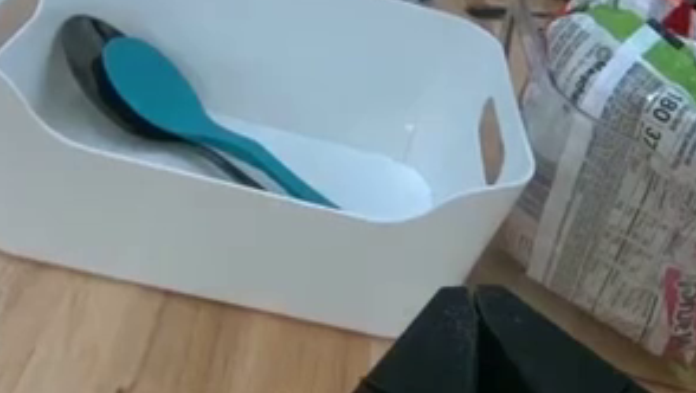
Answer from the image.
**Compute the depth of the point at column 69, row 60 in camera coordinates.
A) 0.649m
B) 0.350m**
B

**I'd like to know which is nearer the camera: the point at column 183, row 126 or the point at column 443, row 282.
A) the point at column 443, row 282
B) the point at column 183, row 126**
A

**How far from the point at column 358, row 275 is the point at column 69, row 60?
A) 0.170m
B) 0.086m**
A

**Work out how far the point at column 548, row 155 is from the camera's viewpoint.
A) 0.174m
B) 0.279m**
B

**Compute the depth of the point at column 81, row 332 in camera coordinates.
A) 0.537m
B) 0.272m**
B

